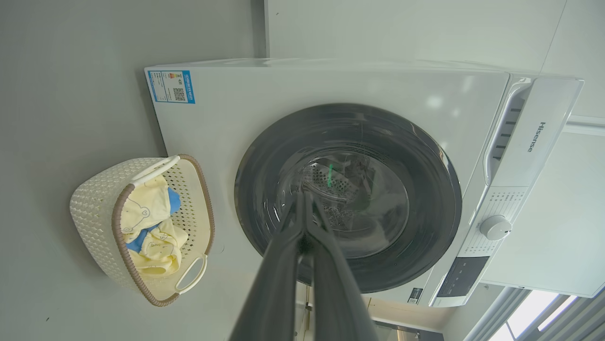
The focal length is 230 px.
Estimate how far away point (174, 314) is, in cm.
71.3
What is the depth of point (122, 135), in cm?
48.7
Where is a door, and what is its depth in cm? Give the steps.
Location: (264, 156)
Opposite edges: (245, 153), (454, 231)
Size in pixels = √((454 - 245)² + (231 - 153)²) = 223 px
True size ≈ 47.7 cm
Distance = focal length · true size / size in pixels = 230 · 47.7 / 223 = 49.2 cm
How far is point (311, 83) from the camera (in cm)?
43.6
